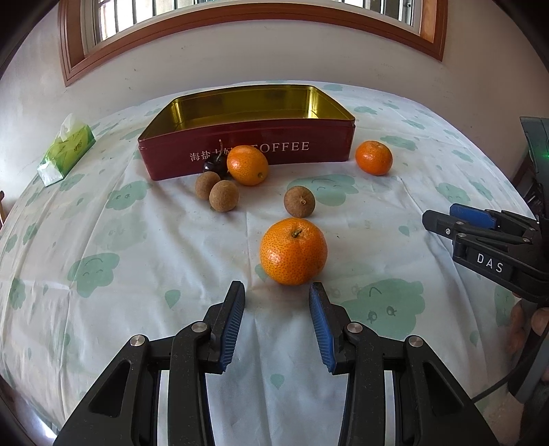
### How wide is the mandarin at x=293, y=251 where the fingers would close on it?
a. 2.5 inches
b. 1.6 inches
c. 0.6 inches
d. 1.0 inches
b. 1.6 inches

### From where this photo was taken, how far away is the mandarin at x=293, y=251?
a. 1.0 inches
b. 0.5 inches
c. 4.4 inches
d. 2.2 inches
c. 4.4 inches

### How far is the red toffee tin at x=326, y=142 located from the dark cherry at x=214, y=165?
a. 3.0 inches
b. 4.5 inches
b. 4.5 inches

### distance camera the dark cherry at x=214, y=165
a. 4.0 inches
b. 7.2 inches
b. 7.2 inches

